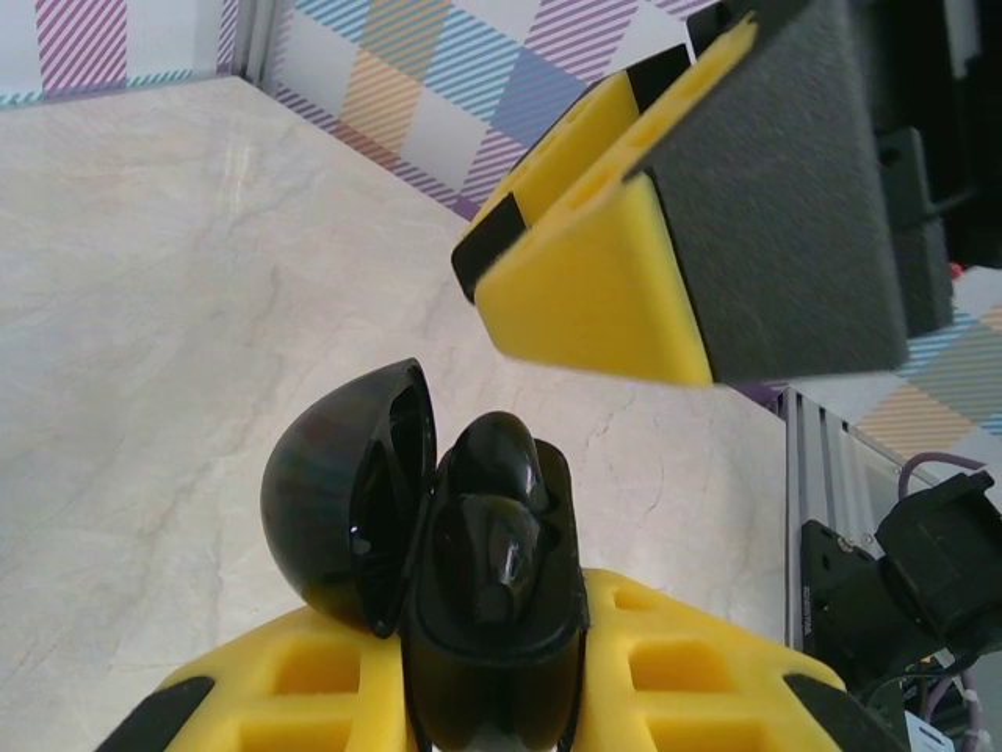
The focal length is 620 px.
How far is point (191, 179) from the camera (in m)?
0.513
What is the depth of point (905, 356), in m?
0.096
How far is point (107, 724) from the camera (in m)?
0.240
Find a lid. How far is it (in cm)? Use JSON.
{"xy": [349, 470], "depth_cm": 6.6}
